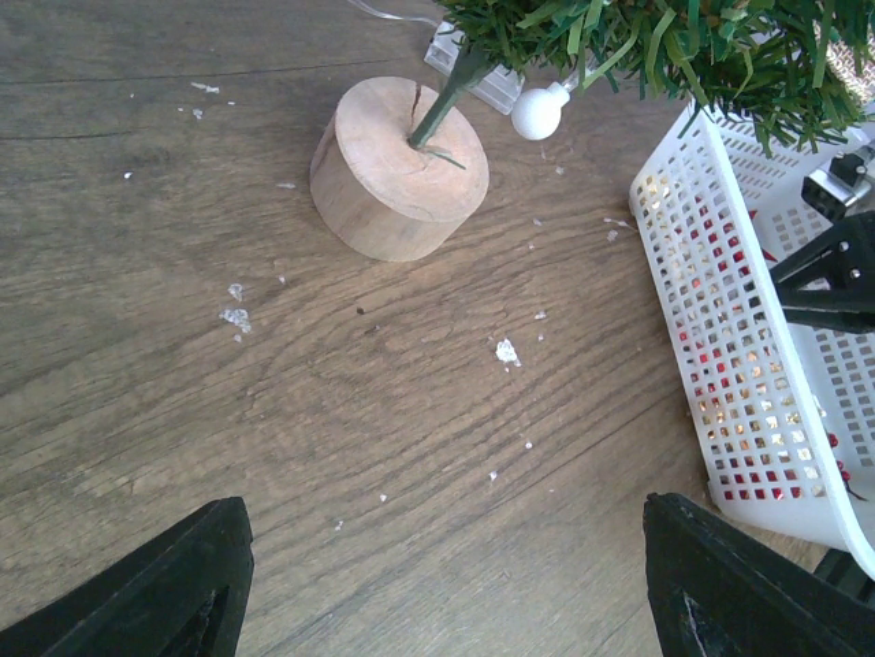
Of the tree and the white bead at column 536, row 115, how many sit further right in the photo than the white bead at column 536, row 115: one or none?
One.
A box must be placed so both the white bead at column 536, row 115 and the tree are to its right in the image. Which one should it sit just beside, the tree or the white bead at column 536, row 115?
The white bead.
